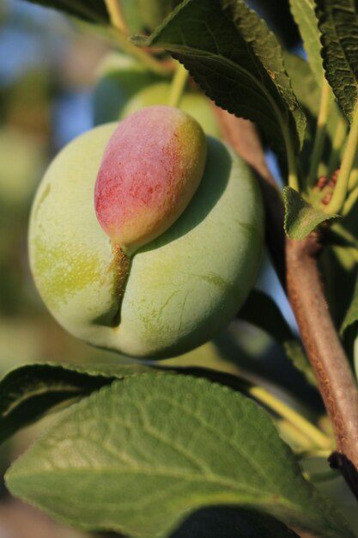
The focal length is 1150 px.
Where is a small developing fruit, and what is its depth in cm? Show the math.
Pixel: (153, 271)
Edges: (29, 250), (261, 238)
Size in the image = sqrt((261 - 29)^2 + (250 - 238)^2) = 232 px
Physical size: about 4.0 cm
Depth = focal length * physical size / size in the image = 1150 * 4.0 / 232 = 19.8 cm
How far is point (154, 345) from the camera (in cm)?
20.1
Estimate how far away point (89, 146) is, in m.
0.207
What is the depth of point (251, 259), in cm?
20.1
